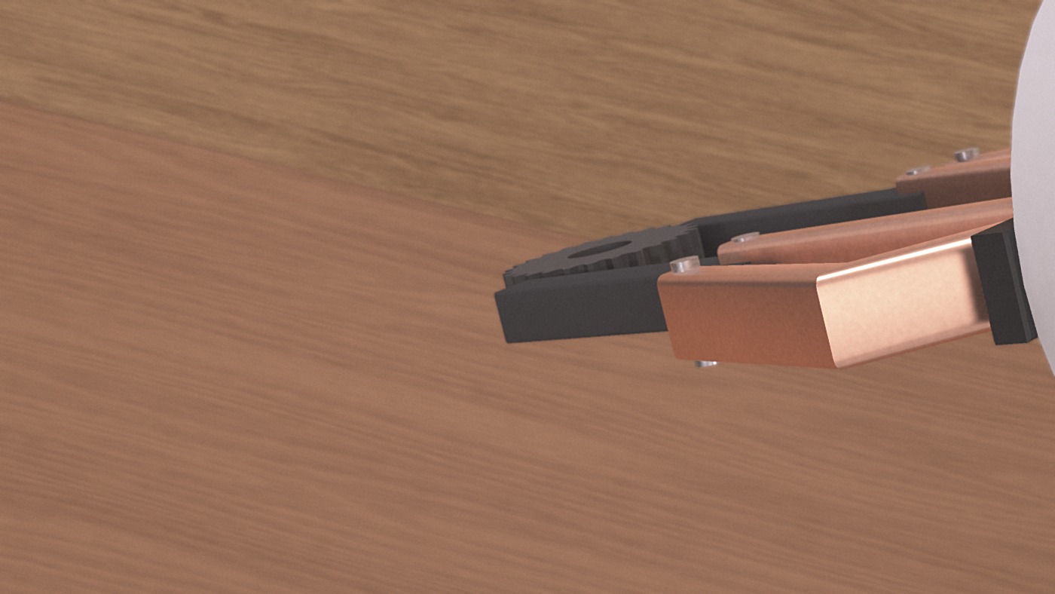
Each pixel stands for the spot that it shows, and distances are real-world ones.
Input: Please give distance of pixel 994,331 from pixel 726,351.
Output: 1.8 inches
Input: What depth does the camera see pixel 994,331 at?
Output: 11.1 inches
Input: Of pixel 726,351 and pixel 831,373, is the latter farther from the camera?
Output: Yes
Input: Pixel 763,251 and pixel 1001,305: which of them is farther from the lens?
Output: Pixel 763,251
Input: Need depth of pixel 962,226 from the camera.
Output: 12.0 inches
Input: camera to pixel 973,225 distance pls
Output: 12.0 inches
